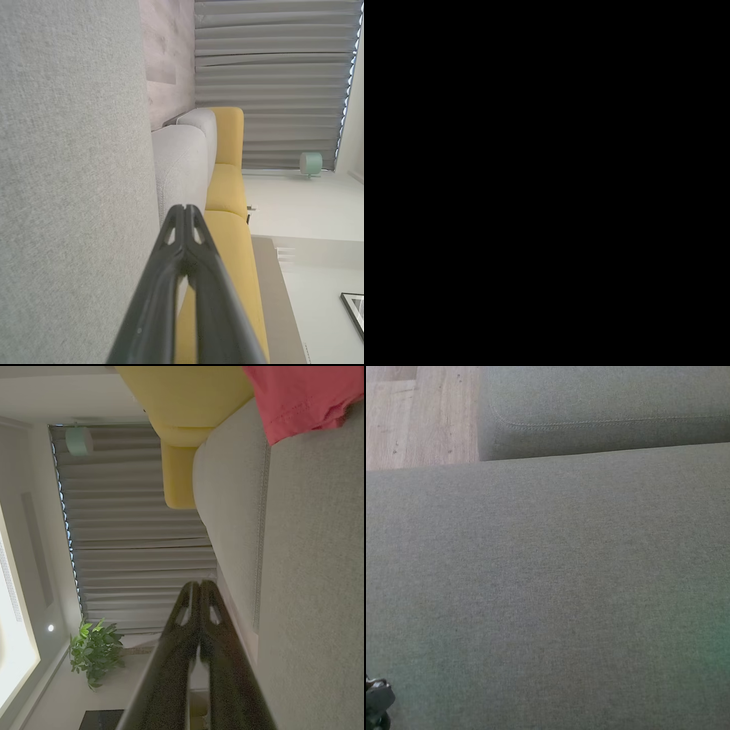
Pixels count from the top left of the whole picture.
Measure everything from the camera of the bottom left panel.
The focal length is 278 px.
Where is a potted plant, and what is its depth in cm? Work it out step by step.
Location: (95, 652)
Edges: (70, 656), (121, 652)
Size in the image = sqrt((121 - 70)^2 + (656 - 652)^2) = 51 px
Physical size: about 62.0 cm
Depth = focal length * physical size / size in the image = 278 * 62.0 / 51 = 338.0 cm
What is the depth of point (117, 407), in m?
2.405
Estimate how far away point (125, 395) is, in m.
2.013
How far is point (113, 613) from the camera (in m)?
4.227
